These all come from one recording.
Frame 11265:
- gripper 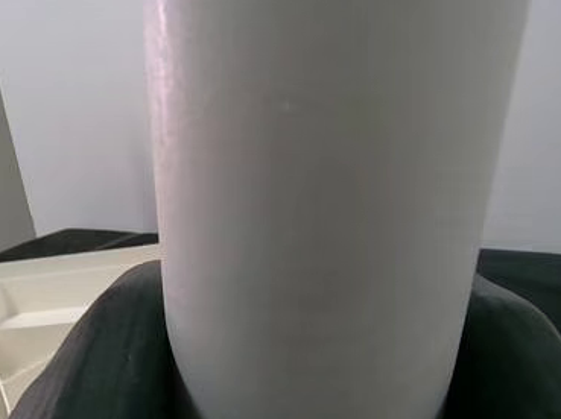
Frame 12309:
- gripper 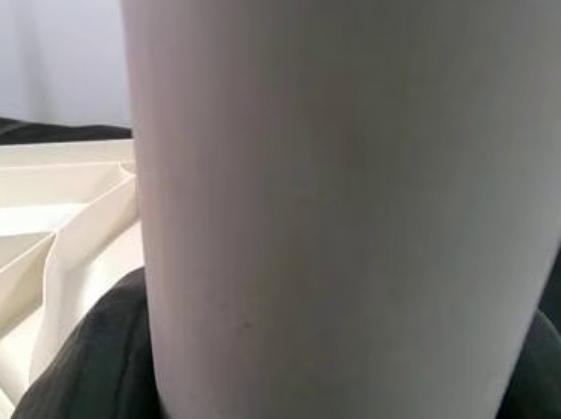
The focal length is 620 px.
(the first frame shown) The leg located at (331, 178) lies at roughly 5.6 cm from the camera.
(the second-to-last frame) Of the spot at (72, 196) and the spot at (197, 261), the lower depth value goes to the spot at (197, 261).
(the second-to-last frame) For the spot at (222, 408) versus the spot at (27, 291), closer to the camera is the spot at (222, 408).
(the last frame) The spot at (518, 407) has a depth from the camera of 6.0 cm.
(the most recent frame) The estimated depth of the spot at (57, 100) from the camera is 66.6 cm.
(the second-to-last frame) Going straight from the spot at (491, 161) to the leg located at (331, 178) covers 1.7 cm.
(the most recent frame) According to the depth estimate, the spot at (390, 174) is 5.4 cm from the camera.
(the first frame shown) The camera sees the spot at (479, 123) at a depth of 5.9 cm.
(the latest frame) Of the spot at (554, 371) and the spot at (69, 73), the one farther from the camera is the spot at (69, 73).
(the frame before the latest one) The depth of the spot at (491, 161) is 6.2 cm.
